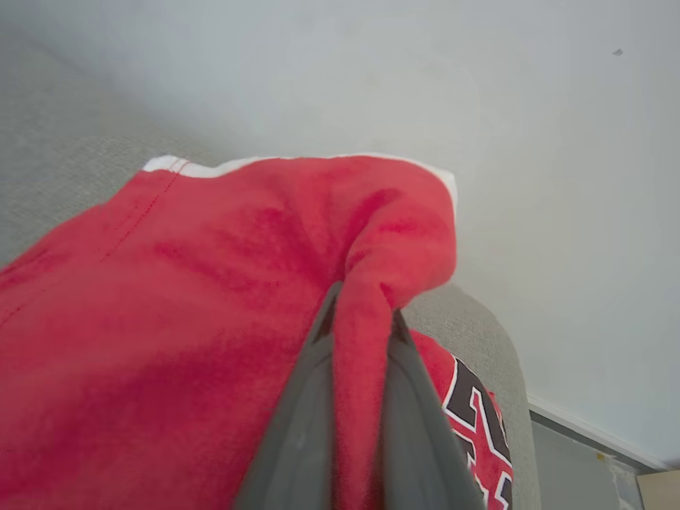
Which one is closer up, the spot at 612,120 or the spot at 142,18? spot at 612,120
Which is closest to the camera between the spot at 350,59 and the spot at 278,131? spot at 350,59
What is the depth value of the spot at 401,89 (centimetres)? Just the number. 34.0
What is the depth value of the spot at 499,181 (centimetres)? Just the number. 36.9
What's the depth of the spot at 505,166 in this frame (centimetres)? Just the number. 35.8
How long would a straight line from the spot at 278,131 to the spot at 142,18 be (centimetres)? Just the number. 15.8
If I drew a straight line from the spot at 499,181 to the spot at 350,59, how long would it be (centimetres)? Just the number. 19.2
